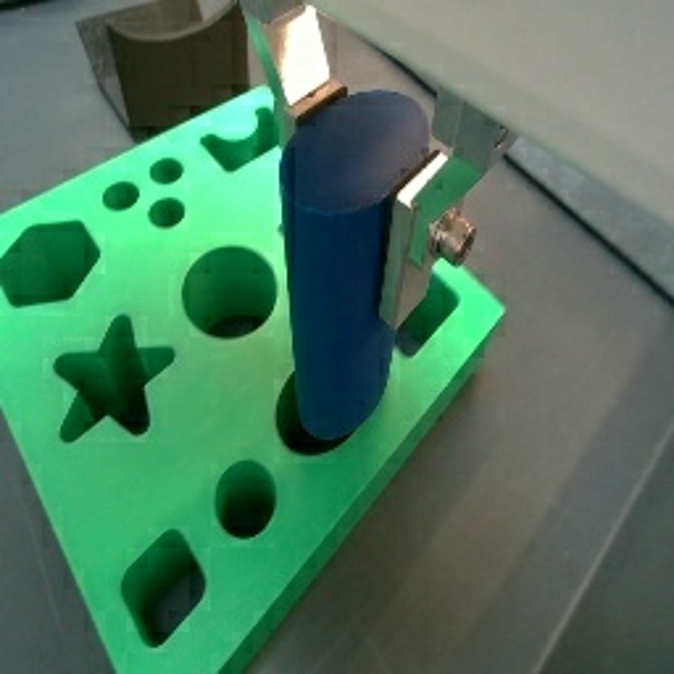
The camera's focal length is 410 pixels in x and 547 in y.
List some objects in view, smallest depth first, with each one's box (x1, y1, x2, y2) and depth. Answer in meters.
1. green shape sorter board: [0, 90, 503, 674]; 0.262 m
2. brown curved block: [79, 0, 250, 132]; 0.341 m

